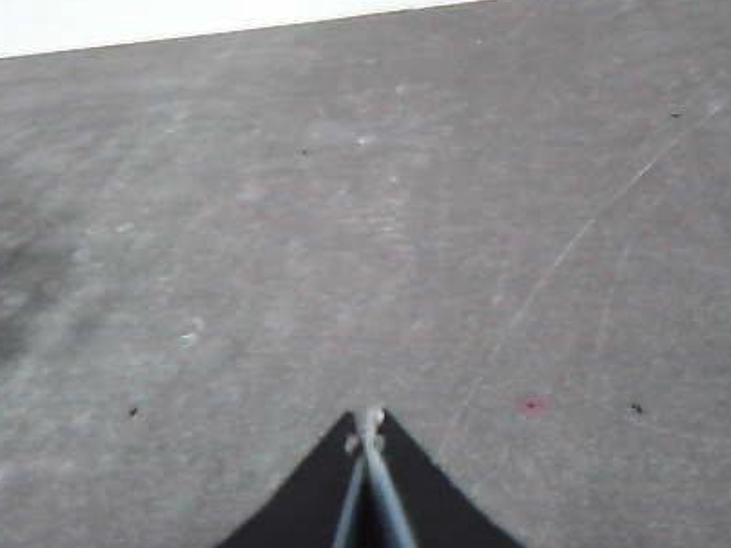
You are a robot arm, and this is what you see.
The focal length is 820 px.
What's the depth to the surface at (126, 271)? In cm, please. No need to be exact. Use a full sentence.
In camera coordinates, the surface at (126, 271) has a depth of 43 cm.

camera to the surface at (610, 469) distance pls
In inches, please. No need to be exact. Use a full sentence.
The estimated depth of the surface at (610, 469) from the camera is 11 in.

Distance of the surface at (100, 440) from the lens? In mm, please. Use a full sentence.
From where the picture was taken, the surface at (100, 440) is about 322 mm away.

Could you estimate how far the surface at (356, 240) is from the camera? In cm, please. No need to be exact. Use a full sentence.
The camera sees the surface at (356, 240) at a depth of 42 cm.

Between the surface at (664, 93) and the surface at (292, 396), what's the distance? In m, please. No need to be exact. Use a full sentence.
The surface at (664, 93) and the surface at (292, 396) sit about 0.32 m from each other.

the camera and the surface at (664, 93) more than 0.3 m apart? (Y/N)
Y

